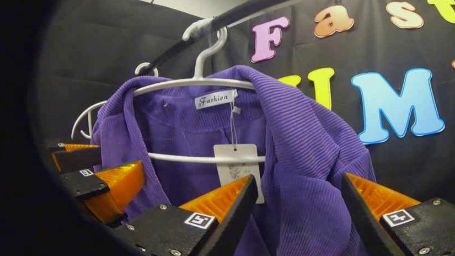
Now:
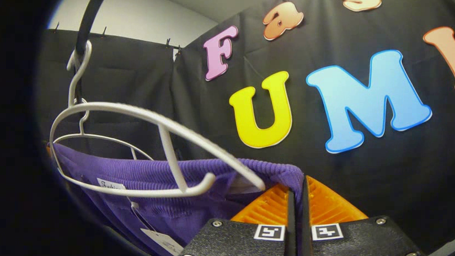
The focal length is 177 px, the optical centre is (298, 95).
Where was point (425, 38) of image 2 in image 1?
[454, 64]
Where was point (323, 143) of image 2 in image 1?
[356, 134]
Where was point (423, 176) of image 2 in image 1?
[426, 176]
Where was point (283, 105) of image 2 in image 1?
[325, 97]
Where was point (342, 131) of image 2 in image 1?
[373, 127]
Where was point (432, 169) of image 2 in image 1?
[434, 172]
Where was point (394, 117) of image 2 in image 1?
[414, 124]
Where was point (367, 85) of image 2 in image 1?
[399, 94]
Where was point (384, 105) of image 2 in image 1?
[409, 112]
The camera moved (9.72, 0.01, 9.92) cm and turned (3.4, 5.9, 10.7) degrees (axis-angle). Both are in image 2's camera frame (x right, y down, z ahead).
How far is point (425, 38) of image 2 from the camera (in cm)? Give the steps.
Match in image 1: (454, 64)
Lens distortion: too large to triangulate
Depth ≈ 47.1 cm
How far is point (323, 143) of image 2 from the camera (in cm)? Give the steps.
Match in image 1: (356, 134)
Lens distortion: too large to triangulate
Depth ≈ 52.1 cm
